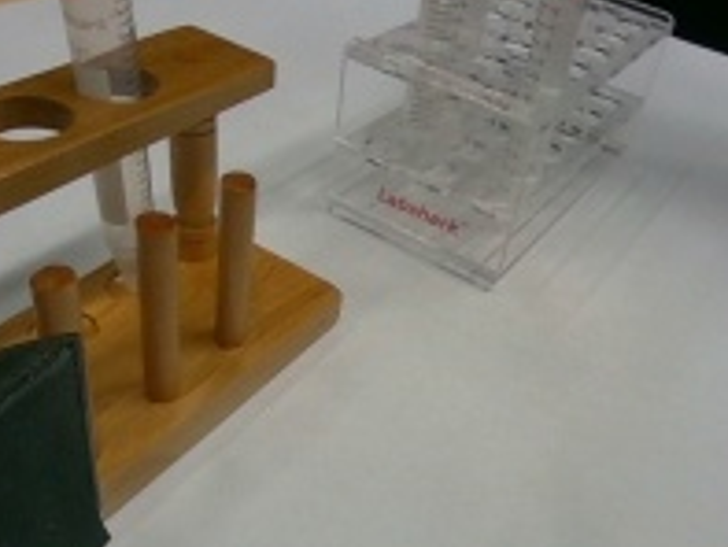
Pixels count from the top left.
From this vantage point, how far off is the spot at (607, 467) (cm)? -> 24.5 centimeters
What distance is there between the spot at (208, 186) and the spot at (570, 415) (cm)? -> 14.0 centimeters
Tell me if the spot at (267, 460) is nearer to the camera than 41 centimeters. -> Yes
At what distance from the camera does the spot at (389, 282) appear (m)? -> 0.309 meters
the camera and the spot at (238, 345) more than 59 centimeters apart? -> No
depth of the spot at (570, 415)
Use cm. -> 26.2 centimeters
